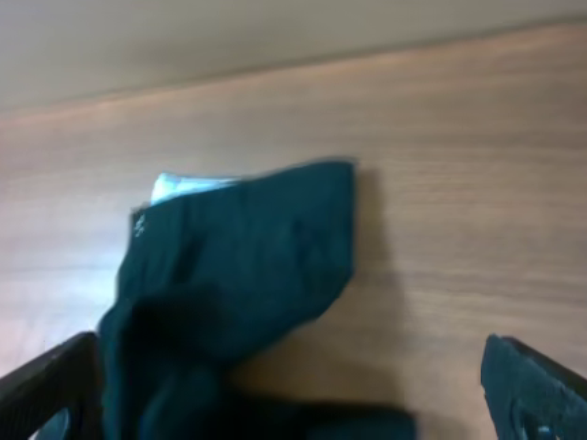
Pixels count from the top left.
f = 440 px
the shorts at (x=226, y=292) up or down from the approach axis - Down.
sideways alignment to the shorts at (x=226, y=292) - Left: 6.7 cm.
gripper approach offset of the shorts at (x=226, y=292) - 24.1 cm.
